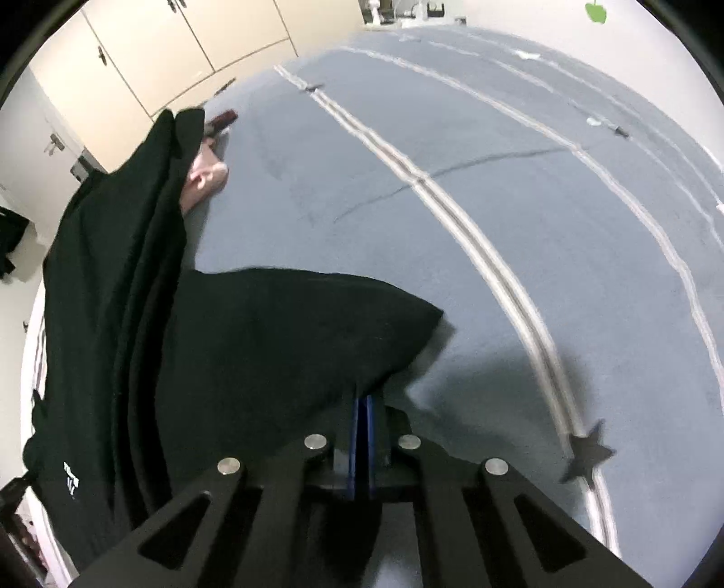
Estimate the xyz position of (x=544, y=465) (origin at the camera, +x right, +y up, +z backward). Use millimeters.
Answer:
(106, -88, -118)

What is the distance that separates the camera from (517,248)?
180mm

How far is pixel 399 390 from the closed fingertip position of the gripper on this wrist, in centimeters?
3.6

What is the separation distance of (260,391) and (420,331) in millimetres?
97

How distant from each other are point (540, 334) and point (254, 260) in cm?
22.8

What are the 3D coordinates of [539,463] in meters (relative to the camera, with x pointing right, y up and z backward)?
(0.103, -0.087, -0.119)

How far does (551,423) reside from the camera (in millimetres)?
128

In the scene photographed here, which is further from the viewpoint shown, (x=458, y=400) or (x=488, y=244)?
(x=488, y=244)

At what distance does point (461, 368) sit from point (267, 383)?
0.113 metres

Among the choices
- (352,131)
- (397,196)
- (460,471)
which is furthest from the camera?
(352,131)

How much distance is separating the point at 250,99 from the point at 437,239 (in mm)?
594

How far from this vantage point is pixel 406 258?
0.642ft

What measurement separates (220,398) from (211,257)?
152 mm

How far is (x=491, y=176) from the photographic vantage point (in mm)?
214

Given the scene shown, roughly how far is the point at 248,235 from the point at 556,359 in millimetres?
271

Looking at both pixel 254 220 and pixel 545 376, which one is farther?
pixel 254 220

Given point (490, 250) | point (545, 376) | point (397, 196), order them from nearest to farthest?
point (545, 376), point (490, 250), point (397, 196)

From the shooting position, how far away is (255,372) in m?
0.156

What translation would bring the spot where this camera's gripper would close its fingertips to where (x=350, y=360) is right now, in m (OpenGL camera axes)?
(-0.006, 0.012, -0.012)

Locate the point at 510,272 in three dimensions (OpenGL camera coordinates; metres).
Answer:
(0.105, 0.029, -0.175)

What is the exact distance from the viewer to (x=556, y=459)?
0.385 feet

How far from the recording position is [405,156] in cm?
24.5

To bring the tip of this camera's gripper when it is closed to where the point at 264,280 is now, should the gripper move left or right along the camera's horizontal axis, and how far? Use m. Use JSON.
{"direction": "left", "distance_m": 0.066}

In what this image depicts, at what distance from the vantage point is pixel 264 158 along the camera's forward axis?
30.3 cm

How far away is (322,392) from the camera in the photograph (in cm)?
14.0

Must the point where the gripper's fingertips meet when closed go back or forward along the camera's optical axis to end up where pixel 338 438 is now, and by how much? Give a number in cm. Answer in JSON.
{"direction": "back", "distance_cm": 4.6}

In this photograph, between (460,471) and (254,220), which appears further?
(254,220)
